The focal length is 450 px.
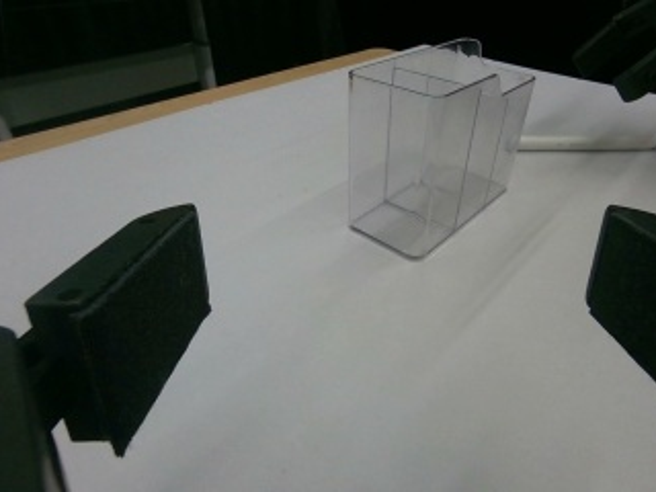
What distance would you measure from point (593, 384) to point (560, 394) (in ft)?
0.059

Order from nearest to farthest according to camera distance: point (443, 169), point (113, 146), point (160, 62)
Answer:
1. point (443, 169)
2. point (113, 146)
3. point (160, 62)

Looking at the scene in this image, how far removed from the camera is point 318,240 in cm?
29.7

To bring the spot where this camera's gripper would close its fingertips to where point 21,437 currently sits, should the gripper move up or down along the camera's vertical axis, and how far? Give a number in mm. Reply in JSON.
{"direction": "down", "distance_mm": 17}

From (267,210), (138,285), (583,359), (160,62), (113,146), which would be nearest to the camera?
(138,285)

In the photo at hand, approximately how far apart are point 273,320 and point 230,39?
6.858 ft

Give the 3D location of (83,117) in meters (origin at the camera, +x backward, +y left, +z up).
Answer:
(-1.837, 0.964, 0.507)

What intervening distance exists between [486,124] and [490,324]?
120mm

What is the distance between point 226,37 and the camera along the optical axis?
6.670ft

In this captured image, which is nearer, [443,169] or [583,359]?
[583,359]

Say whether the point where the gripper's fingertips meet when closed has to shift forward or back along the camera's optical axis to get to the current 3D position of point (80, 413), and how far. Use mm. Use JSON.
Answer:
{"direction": "back", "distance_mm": 45}

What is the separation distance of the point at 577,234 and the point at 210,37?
2.058 meters

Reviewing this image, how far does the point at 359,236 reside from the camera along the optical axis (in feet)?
0.985

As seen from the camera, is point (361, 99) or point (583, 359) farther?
point (361, 99)

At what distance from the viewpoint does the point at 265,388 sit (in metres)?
0.204

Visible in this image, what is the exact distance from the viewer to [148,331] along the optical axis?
73mm

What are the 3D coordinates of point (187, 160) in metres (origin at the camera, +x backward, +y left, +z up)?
(-0.397, 0.121, 0.074)

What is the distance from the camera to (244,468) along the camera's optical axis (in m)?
0.174

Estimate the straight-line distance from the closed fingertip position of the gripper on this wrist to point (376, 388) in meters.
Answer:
0.110

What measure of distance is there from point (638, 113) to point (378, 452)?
497 mm

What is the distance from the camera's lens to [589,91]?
0.533 m

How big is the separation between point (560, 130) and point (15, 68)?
6.052 ft

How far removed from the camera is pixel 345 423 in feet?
0.615

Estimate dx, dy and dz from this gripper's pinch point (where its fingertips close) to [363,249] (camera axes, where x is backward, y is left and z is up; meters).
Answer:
(-0.178, -0.004, 0.000)

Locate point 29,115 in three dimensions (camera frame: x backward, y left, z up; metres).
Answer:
(-1.708, 1.082, 0.475)

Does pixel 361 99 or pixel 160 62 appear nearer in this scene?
pixel 361 99

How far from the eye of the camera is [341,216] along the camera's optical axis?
321 mm
